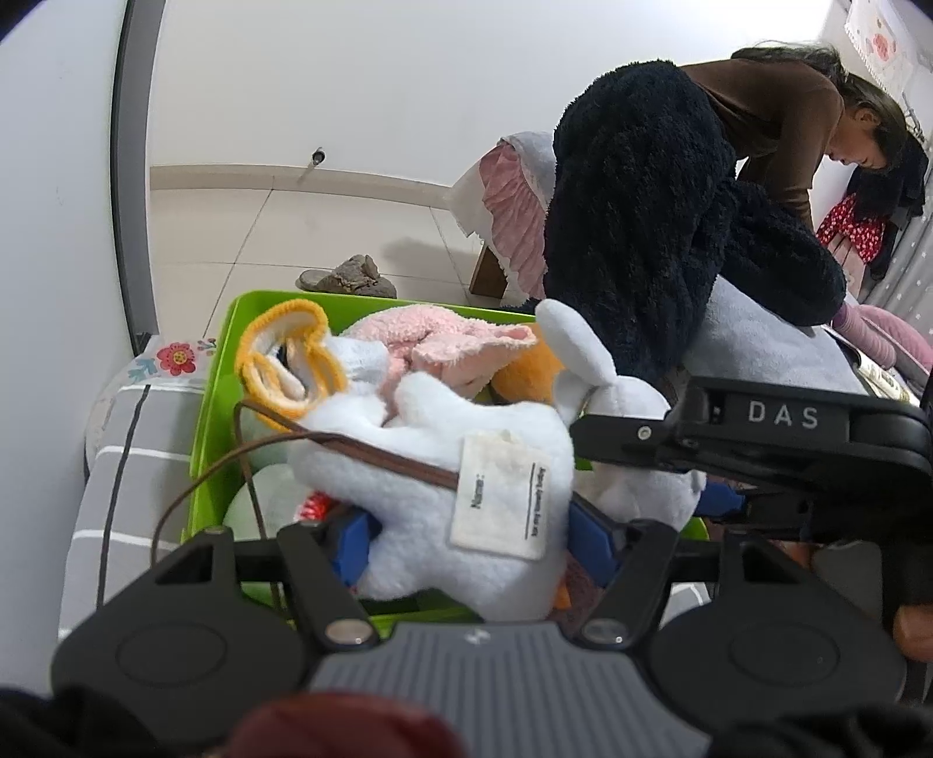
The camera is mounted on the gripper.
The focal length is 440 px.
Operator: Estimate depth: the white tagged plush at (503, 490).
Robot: 13.0 centimetres
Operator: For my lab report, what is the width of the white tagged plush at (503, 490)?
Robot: 2.8 centimetres
